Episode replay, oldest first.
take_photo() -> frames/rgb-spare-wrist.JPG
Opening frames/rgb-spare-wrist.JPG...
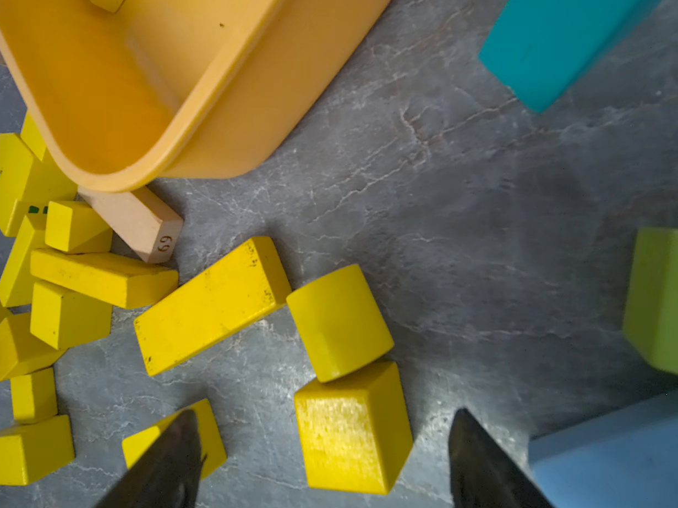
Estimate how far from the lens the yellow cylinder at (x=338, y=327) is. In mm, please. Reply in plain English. About 127 mm from the camera.
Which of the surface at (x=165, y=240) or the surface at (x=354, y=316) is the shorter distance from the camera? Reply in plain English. The surface at (x=354, y=316).
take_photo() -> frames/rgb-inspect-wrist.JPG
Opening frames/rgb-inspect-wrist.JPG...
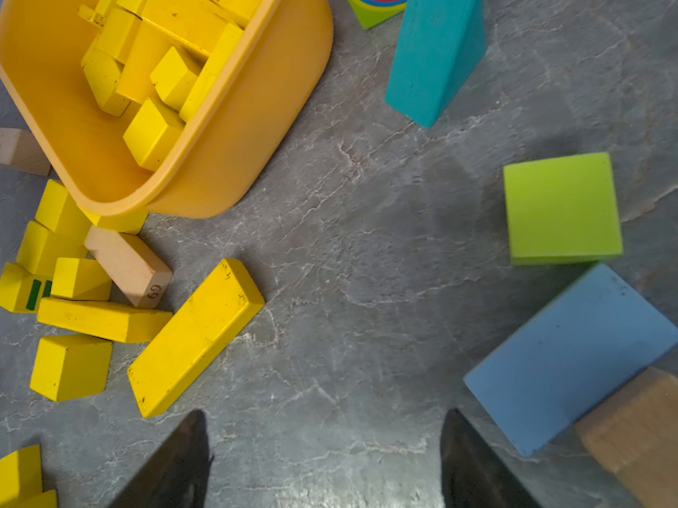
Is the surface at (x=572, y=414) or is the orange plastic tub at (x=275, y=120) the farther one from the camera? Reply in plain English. It's the orange plastic tub at (x=275, y=120).
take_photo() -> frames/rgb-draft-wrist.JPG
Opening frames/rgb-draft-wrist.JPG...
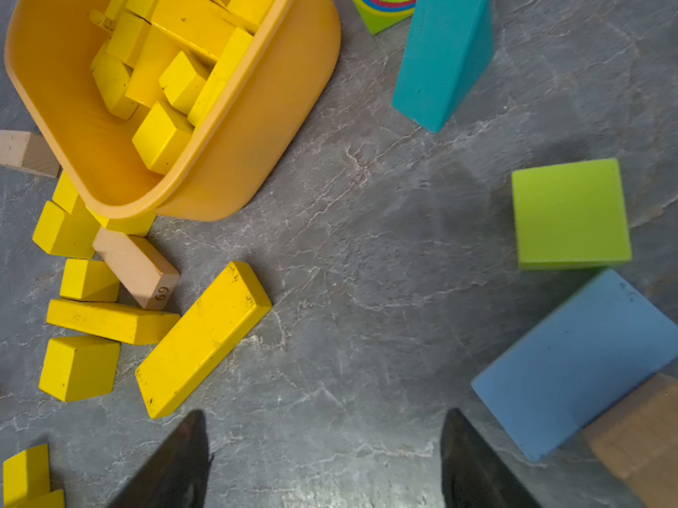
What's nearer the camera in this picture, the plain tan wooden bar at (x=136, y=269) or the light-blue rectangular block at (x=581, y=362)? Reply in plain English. It looks like the light-blue rectangular block is nearer.
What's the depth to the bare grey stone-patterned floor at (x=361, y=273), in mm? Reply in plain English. The bare grey stone-patterned floor at (x=361, y=273) sits about 180 mm away.
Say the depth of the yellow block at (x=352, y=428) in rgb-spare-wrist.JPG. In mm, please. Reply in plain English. 124 mm from the camera.
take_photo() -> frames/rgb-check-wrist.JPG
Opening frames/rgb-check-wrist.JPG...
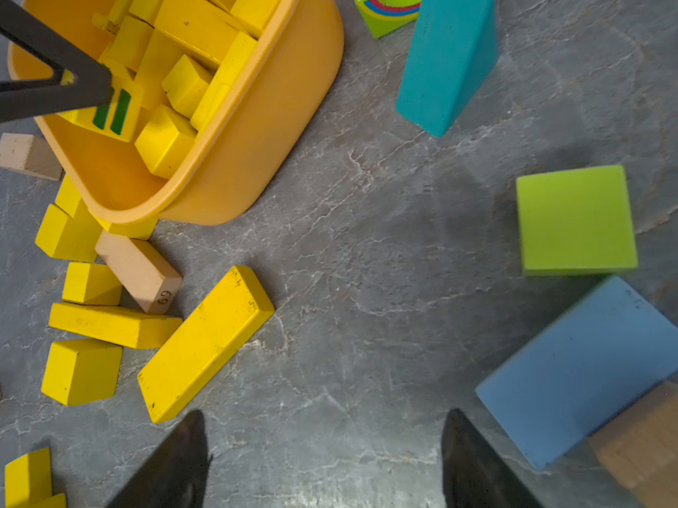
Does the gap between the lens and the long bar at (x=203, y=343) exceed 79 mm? Yep.
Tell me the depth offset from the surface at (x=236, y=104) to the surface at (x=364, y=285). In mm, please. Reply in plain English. The surface at (x=364, y=285) is 37 mm farther back.
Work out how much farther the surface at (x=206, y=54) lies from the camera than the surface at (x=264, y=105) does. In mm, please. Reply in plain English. The surface at (x=206, y=54) is 51 mm farther back.
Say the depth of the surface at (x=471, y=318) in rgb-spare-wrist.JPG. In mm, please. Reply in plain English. The camera is 134 mm from the surface at (x=471, y=318) in rgb-spare-wrist.JPG.
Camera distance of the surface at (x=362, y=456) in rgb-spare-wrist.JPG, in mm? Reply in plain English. Looks like 123 mm.
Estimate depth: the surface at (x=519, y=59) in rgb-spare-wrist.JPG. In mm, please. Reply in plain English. The surface at (x=519, y=59) in rgb-spare-wrist.JPG sits about 116 mm away.
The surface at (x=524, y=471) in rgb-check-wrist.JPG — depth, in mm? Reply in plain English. Depth: 145 mm.
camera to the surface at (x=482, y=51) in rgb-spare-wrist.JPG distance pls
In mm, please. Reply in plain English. Close to 124 mm.
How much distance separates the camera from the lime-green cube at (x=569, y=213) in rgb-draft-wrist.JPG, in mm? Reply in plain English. About 121 mm from the camera.
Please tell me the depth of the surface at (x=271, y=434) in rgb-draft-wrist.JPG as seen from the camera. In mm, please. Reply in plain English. Maybe 190 mm.
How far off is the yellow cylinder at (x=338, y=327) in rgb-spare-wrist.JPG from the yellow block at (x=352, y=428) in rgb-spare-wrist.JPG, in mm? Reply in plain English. Close to 29 mm.
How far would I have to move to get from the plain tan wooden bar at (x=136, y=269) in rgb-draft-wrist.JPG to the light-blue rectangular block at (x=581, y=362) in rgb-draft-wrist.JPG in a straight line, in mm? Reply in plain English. It comes to 230 mm.
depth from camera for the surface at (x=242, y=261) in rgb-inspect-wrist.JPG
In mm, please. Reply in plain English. Approximately 208 mm.
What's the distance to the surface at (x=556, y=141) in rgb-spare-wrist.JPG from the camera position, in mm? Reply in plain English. The surface at (x=556, y=141) in rgb-spare-wrist.JPG sits about 120 mm away.
